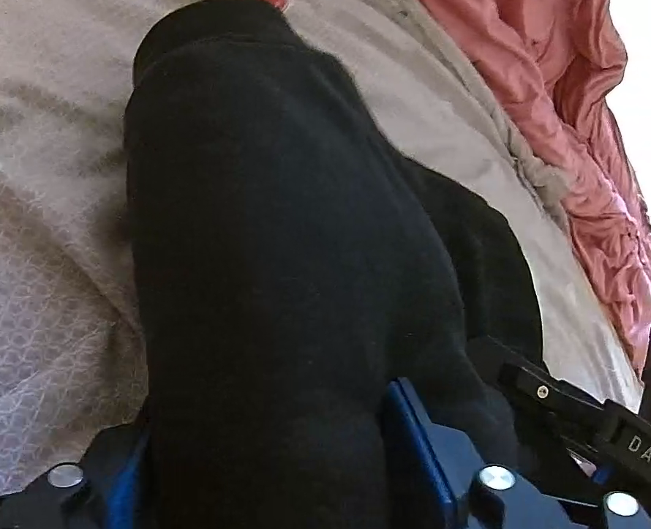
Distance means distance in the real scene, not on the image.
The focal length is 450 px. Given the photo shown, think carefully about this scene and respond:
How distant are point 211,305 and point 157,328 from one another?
0.01m

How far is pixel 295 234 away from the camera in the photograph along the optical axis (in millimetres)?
102

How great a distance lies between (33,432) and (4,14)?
0.493 ft

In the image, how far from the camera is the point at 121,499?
0.07 meters

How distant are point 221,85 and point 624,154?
1.10 meters

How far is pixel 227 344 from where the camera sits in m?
0.09

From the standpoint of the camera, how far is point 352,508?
81 millimetres

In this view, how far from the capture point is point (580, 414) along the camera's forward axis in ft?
0.50

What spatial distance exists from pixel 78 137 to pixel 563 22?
2.690 feet

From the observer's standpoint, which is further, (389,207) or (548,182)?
(548,182)

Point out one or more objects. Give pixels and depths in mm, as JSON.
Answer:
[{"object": "black garment", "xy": [273, 225], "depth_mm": 100}]

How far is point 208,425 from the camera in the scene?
3.32 inches

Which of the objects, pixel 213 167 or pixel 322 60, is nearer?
pixel 213 167

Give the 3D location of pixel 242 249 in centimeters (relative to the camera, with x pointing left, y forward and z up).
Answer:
(1.8, 9.5, 0.3)

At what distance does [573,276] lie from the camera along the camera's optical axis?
56.7cm

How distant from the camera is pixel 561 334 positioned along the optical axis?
40.3 centimetres

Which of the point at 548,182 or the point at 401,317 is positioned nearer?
the point at 401,317

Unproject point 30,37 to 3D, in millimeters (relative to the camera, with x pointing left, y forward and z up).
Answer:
(106, 124, 86)
